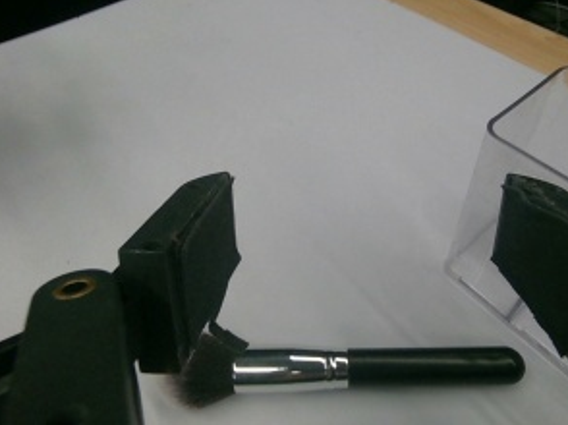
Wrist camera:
Measured end to end, the shiny metal ferrule is approximately 1.9 inches.
To grasp the shiny metal ferrule, the gripper must open about 0.5 inches.
The Euclidean distance from the makeup brush located at (225, 366) to the shiny metal ferrule located at (263, 366) measures 0.7 inches.
In camera coordinates, the makeup brush has a depth of 7.4 inches.
